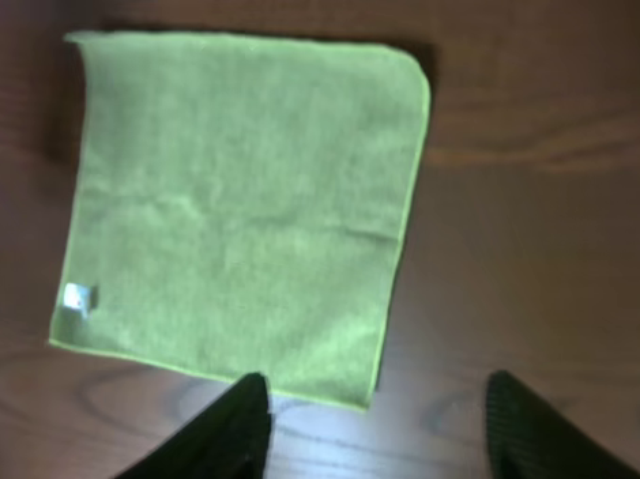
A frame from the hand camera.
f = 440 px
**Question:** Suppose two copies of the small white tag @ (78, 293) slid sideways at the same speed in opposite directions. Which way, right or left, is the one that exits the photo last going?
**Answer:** right

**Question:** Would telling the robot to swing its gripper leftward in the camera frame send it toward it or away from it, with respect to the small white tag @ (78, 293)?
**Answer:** toward it

